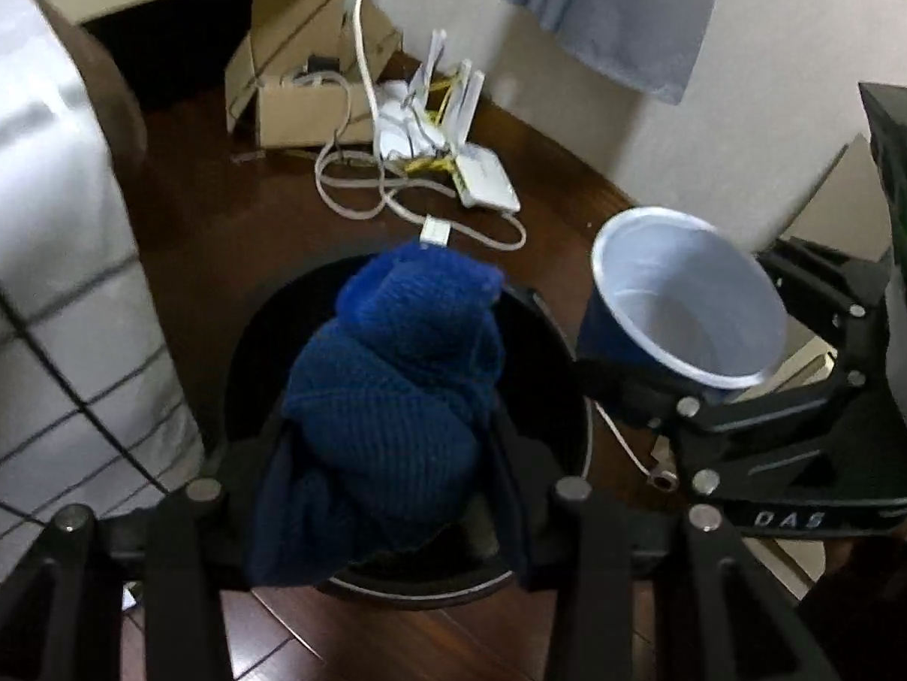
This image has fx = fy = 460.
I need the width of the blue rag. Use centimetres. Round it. 5
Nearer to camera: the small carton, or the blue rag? blue rag
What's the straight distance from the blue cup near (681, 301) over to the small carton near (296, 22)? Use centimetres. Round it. 86
